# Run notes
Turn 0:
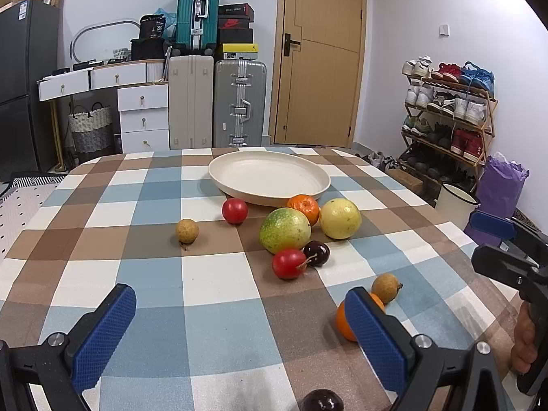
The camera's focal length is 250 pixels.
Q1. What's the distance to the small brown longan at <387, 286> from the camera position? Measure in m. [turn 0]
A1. 0.188

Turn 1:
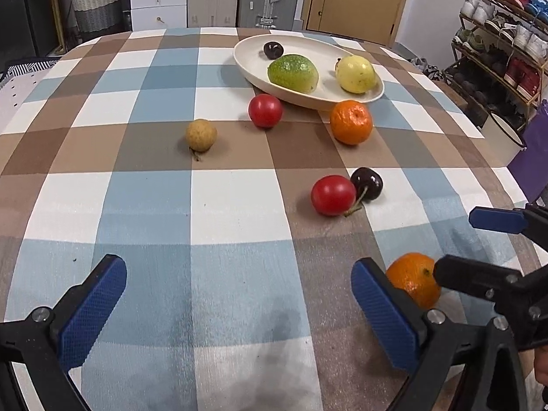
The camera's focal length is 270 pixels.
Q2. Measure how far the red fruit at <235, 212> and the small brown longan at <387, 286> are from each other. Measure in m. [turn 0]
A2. 0.184

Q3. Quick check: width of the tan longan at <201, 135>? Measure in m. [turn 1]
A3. 0.025

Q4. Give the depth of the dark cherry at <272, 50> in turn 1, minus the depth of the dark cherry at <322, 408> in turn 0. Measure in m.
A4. 0.233

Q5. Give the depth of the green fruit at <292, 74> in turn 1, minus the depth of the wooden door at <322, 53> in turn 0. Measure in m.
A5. -1.622

